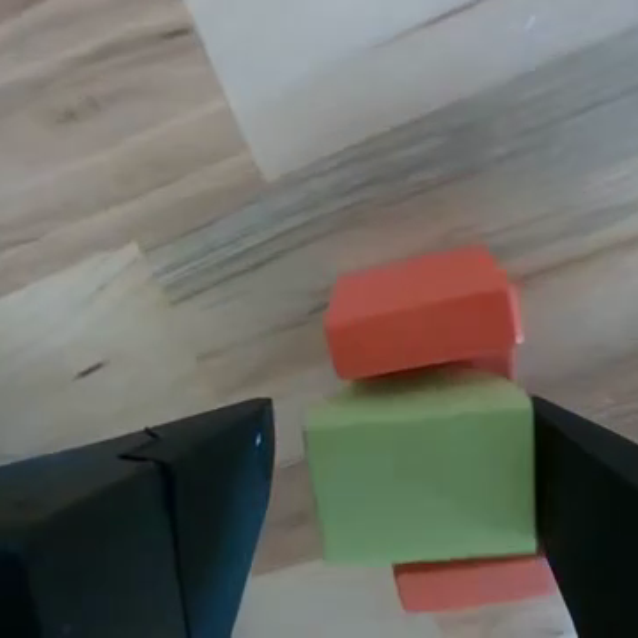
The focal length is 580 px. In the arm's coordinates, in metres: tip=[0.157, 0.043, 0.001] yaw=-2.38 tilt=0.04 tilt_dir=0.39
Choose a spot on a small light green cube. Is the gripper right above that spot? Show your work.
Small light green cube: pixel (420, 465)
Spot straight below the gripper: (395, 425)
Error right in the image ≈ 0.003 m
Error up in the image ≈ 0.003 m
Image right, in the arm's axes = (cos(yaw), sin(yaw)) = (cos(-2.38), sin(-2.38)) = (-0.724, -0.690)
Image up, in the arm's axes = (-sin(yaw), cos(yaw)) = (0.690, -0.724)
Move = error right · image right + error up · image up = 0.003 · (-0.724, -0.690) + 0.003 · (0.690, -0.724) = (0.000, -0.004) m
New position = tip + move = (0.157, 0.043) + (0.000, -0.004) = (0.157, 0.039) m
Distance to move = √(0.000² + (-0.004)²) = 0.004 m
Lined up (within 0.02 m)? 0.004 < 0.02, so yes
